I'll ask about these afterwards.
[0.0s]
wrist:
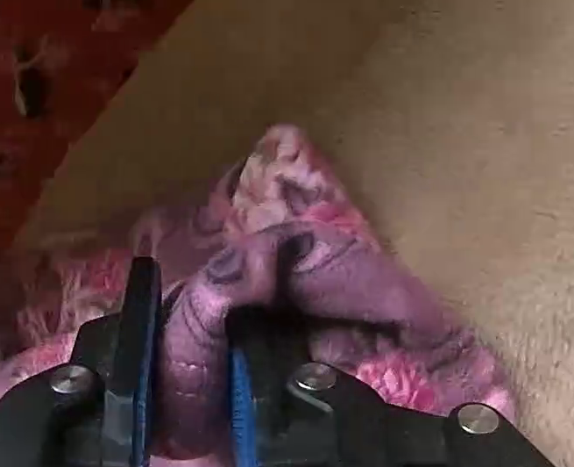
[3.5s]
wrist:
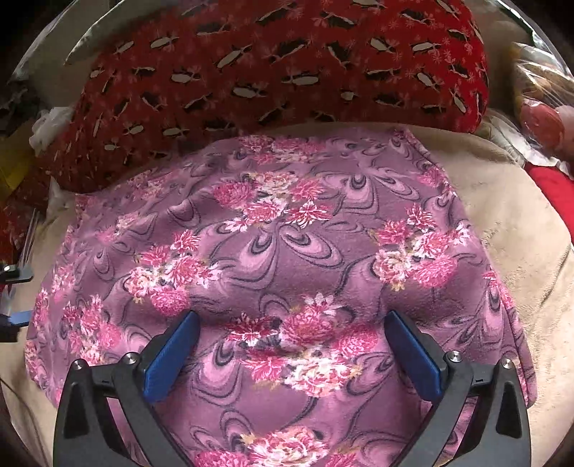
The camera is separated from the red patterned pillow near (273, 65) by 23.4 centimetres.
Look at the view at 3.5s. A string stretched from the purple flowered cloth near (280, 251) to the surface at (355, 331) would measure 5.7 centimetres.
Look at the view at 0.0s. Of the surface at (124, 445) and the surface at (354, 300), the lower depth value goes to the surface at (124, 445).
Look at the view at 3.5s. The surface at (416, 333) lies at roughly 7.7 centimetres from the camera.
